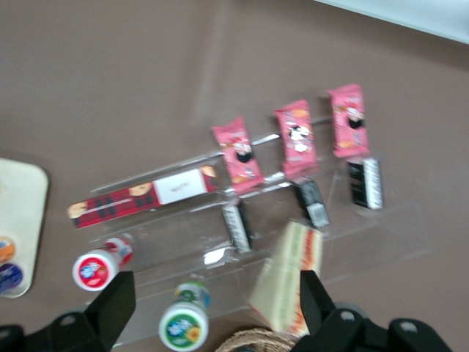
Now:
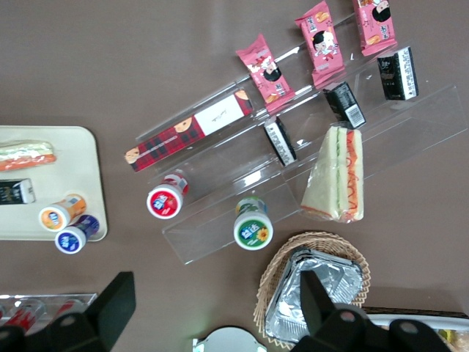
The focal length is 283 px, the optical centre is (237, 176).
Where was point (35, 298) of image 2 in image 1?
out of view
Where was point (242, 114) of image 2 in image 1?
[205, 190]
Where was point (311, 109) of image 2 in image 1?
[279, 197]
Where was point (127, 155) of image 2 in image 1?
[72, 208]
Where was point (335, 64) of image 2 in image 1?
[308, 159]
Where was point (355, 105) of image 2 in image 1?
[320, 205]
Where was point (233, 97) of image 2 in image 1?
[198, 171]
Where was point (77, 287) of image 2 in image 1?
out of view
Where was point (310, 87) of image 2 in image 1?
[281, 175]
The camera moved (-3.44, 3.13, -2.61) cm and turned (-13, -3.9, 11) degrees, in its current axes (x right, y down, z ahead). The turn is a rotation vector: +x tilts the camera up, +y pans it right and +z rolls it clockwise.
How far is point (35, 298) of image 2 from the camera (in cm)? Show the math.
In image 1: out of view, so can't triangulate
Depth by eye ≈ 70.9 cm
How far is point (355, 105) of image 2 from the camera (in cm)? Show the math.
In image 1: (320, 205)
Lens distortion: small
Corrected for the turn = (320, 205) rotated by (13, 3.9, -11) degrees = (340, 122)
Shift in y = 122 - 105 = 17 px
Pixels from centre = 122 - 176 = -54 px
Depth = (focal length * move down - pixels from centre * move ahead) / shift = (283 * 3.13 - (-54) * (-2.61)) / 17 = (885.79 - 140.94) / 17 = 744.85 / 17 = 43.8 cm
